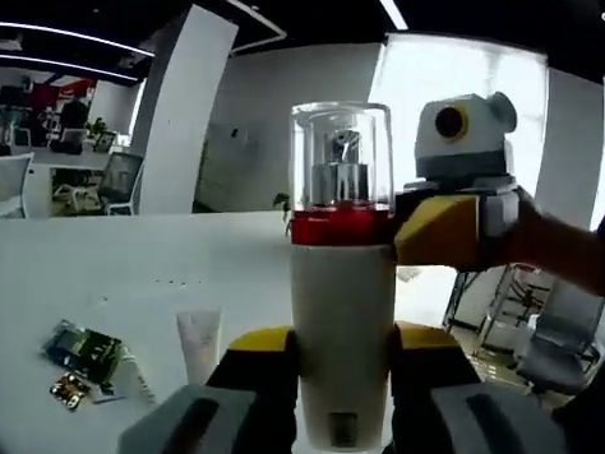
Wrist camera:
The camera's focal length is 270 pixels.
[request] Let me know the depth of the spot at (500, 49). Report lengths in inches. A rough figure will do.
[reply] 63 inches or so.
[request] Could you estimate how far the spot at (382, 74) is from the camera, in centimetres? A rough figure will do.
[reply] 242 centimetres.
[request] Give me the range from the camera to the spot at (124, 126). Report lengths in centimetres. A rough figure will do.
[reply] Close to 481 centimetres.
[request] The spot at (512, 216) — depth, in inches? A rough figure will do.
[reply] Close to 4 inches.
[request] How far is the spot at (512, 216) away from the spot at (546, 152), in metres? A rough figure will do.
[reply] Roughly 2.47 metres.
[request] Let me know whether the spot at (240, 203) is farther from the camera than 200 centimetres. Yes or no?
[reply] Yes.
